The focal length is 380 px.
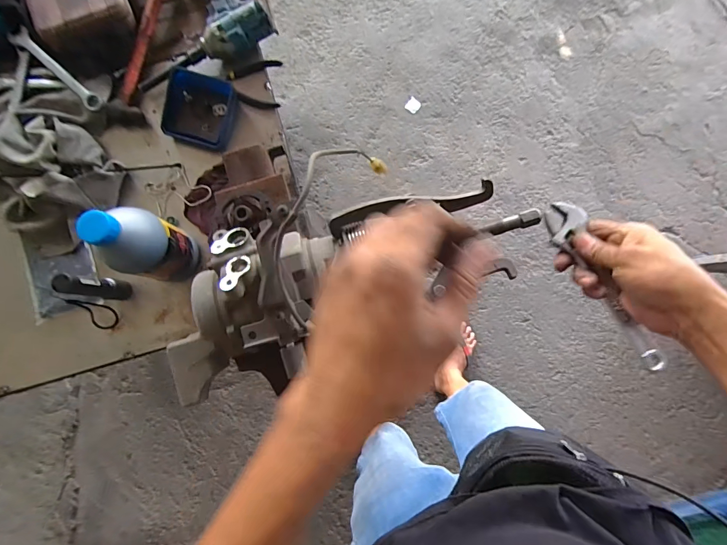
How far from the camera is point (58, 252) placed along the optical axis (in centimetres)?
63.5

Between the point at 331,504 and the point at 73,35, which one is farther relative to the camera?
the point at 331,504

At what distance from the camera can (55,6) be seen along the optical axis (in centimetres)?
57.1

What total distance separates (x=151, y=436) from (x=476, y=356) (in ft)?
3.840

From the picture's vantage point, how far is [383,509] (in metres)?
0.532

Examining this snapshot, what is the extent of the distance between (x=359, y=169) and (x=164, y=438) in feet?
3.906

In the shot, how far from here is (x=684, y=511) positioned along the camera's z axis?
4.169 feet

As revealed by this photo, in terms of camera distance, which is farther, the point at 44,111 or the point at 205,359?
the point at 44,111

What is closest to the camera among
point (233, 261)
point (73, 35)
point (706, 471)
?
point (233, 261)

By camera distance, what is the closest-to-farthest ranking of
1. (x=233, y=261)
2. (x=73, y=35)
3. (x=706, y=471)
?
(x=233, y=261) → (x=73, y=35) → (x=706, y=471)

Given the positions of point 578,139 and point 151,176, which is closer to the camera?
point 151,176

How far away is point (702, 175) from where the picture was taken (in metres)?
1.406

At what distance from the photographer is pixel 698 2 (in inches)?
56.38

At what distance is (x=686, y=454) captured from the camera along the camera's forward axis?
4.260 ft

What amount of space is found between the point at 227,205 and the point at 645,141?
1562 mm

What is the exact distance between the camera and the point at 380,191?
1.420 m

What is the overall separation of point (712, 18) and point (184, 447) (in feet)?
8.060

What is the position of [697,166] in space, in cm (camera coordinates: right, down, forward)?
(119.5, -38.3, 140.6)

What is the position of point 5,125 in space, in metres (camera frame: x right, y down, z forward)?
(-0.559, -0.230, 0.565)

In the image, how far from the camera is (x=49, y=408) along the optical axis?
129.8 centimetres

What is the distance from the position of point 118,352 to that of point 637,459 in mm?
1530

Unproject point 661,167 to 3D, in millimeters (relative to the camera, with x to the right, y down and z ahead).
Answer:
(1071, -381, 1409)

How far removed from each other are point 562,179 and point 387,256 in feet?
4.744
